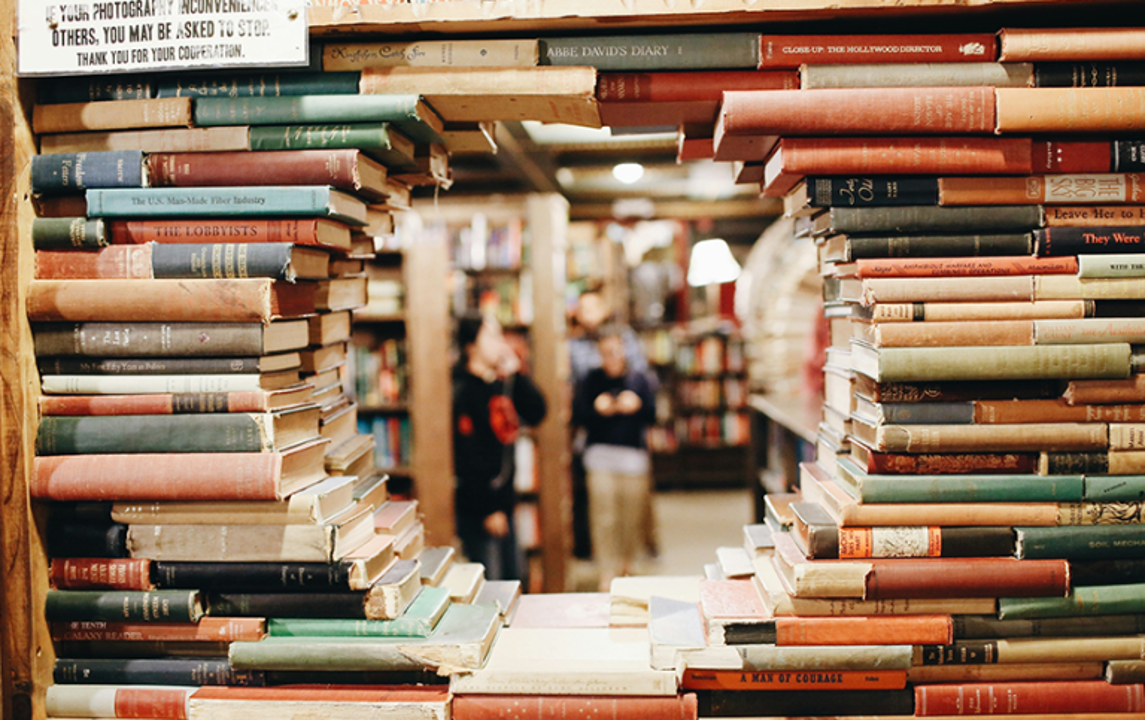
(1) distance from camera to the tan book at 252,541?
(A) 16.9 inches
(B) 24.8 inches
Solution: B
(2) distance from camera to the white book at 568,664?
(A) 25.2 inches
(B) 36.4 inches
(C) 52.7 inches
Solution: A
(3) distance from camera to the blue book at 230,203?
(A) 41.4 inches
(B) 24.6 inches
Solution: B
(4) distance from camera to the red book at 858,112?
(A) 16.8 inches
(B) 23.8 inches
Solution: B
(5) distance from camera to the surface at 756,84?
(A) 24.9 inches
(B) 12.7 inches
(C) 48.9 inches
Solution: A
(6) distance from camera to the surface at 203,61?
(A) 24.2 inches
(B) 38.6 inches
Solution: A
